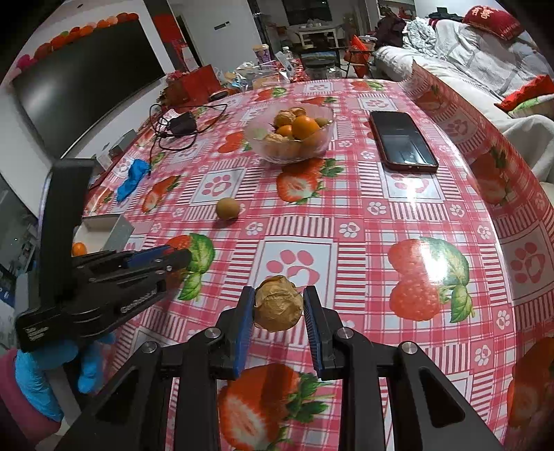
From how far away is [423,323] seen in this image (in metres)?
0.128

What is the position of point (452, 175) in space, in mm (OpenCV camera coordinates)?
(217, -78, 195)

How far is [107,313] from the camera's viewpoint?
0.084m

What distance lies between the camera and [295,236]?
20.3 cm

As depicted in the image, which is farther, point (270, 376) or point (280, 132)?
point (280, 132)

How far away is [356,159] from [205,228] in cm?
20.5

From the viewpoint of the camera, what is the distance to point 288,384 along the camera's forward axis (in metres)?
0.130

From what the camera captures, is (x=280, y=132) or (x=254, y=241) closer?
(x=254, y=241)

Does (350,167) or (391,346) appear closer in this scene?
(391,346)

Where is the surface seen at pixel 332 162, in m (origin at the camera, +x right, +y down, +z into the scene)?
(0.067, -0.094, 0.252)

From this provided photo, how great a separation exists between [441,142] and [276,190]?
0.264m

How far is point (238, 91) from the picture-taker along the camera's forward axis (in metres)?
0.809

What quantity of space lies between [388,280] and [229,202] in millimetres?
173

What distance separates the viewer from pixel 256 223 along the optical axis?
22.5cm

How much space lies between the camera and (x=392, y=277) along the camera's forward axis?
0.157 metres

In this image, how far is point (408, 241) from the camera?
169mm
